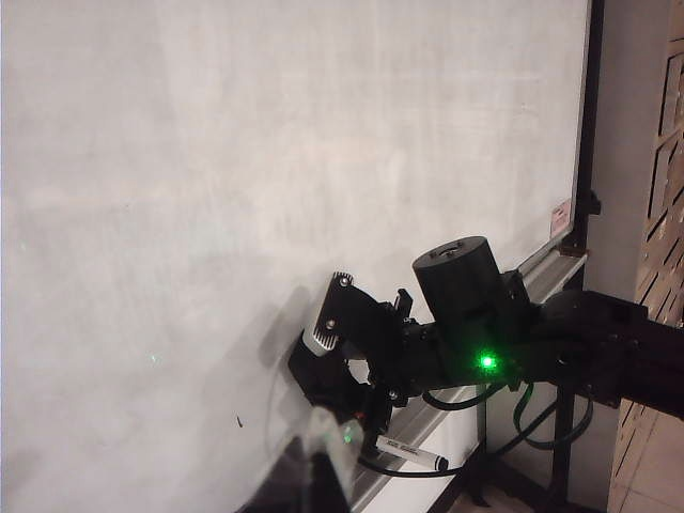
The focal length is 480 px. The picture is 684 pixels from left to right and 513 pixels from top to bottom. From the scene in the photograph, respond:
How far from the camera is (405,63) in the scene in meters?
0.49

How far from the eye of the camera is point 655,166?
0.97 meters

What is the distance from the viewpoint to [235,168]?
37.1cm

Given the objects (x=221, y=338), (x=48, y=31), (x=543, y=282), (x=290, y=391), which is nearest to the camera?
(x=48, y=31)

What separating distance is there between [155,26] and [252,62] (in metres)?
0.07

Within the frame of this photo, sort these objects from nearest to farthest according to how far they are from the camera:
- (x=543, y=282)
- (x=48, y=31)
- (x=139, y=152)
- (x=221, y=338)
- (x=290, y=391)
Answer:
(x=48, y=31)
(x=139, y=152)
(x=221, y=338)
(x=290, y=391)
(x=543, y=282)

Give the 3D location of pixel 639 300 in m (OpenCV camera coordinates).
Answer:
(0.648, 0.097, 1.096)

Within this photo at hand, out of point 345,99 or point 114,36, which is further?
point 345,99

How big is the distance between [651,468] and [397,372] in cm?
145.8

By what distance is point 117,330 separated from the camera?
1.085ft

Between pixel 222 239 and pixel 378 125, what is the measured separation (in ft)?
0.66

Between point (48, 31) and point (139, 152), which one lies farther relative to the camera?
point (139, 152)

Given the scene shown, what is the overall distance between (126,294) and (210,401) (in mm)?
124

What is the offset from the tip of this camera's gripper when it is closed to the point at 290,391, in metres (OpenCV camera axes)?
(-0.050, 0.093, 0.378)

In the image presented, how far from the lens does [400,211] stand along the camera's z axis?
1.771 feet

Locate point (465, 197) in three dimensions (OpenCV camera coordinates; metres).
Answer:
(0.151, -0.080, 0.641)

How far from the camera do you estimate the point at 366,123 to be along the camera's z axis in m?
0.47

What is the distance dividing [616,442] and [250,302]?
3.832 feet

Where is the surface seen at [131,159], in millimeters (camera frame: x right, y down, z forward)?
(-141, -63, 313)

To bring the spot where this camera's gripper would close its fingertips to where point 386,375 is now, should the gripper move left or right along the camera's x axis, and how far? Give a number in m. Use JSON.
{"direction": "right", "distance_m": 0.039}

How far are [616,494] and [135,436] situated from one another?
1402 mm

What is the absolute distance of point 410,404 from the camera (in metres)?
0.58

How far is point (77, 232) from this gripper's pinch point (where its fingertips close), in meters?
0.26

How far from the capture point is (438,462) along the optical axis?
18.87 inches

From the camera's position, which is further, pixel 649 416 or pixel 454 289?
pixel 649 416

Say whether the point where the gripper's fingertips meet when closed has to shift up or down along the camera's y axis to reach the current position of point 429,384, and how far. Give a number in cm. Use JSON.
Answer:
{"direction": "down", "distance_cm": 6.6}

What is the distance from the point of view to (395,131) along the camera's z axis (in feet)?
1.65
